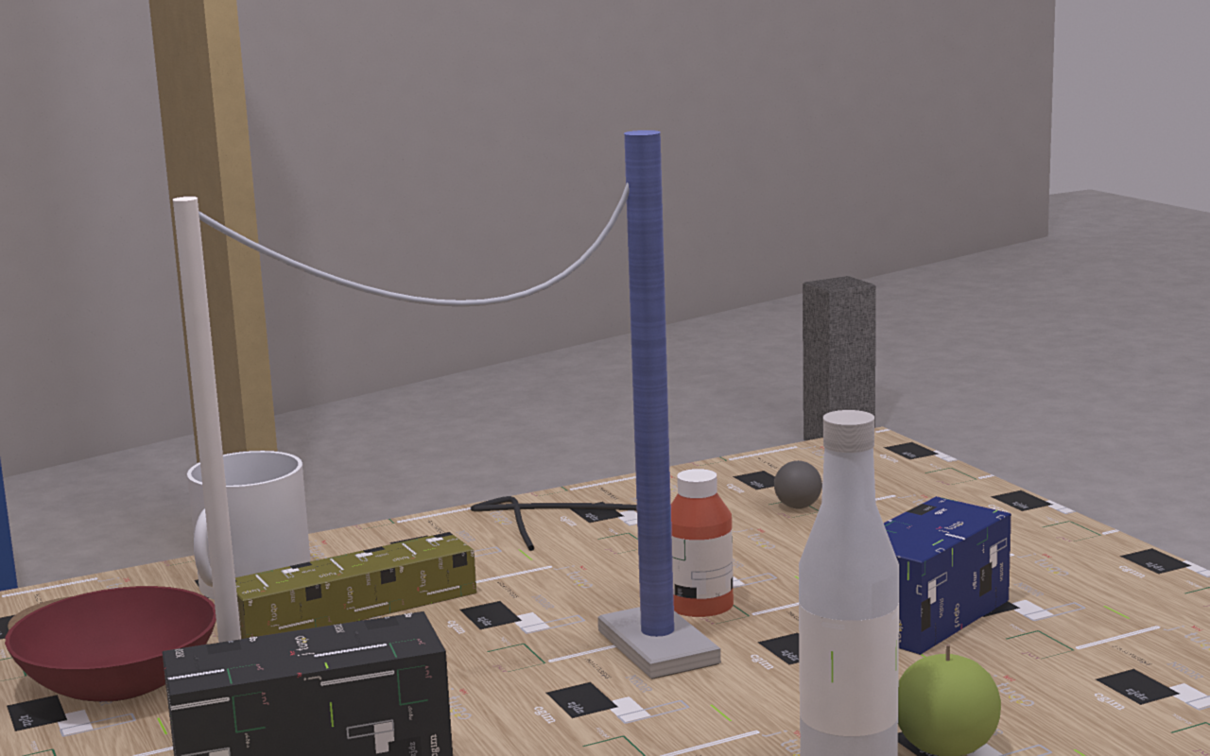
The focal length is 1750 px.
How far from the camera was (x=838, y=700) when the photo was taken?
104.6cm

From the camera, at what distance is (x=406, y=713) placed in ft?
3.48

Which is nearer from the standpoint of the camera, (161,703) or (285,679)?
(285,679)

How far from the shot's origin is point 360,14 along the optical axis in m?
4.39

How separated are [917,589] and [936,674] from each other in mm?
158

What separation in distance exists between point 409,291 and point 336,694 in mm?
3632

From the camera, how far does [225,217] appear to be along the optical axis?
10.269 ft

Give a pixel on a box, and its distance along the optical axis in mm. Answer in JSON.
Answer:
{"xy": [948, 568], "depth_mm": 1261}

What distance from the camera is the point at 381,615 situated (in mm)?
1356

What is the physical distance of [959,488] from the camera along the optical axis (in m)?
1.59

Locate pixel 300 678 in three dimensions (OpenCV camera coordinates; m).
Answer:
(-0.180, 0.177, 1.034)

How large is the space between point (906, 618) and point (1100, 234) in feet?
17.48

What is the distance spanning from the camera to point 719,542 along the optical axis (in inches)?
51.98

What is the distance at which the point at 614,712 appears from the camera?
1182mm

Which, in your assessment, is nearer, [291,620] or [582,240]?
[291,620]

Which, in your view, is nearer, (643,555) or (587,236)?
(643,555)

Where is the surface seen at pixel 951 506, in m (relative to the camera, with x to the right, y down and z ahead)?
(0.265, 0.099, 1.337)

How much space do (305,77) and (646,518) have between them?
328.9 cm
